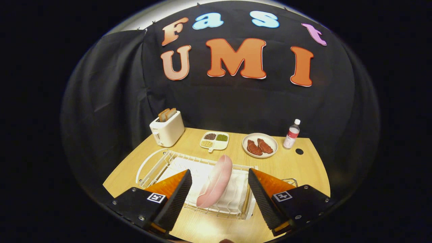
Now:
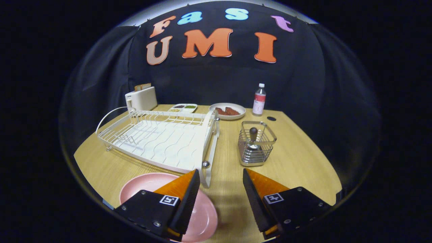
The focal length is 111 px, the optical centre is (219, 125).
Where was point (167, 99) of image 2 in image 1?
[194, 121]
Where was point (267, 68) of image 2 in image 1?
[302, 92]
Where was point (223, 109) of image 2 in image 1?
[256, 142]
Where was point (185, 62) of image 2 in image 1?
[211, 81]
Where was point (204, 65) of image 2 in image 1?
[233, 87]
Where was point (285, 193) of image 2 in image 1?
on the gripper
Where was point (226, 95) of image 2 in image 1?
[257, 122]
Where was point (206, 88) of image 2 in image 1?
[236, 112]
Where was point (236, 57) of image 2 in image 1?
[270, 78]
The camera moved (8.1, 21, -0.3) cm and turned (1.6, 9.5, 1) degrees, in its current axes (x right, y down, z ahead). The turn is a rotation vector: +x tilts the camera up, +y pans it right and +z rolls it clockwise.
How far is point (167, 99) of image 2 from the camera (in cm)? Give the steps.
Same point in image 1: (194, 121)
Lens distortion: too large to triangulate
Depth by eye ≈ 76.4 cm
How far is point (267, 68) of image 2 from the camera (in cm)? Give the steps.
Same point in image 1: (302, 92)
Lens distortion: too large to triangulate
Depth by eye ≈ 55.6 cm
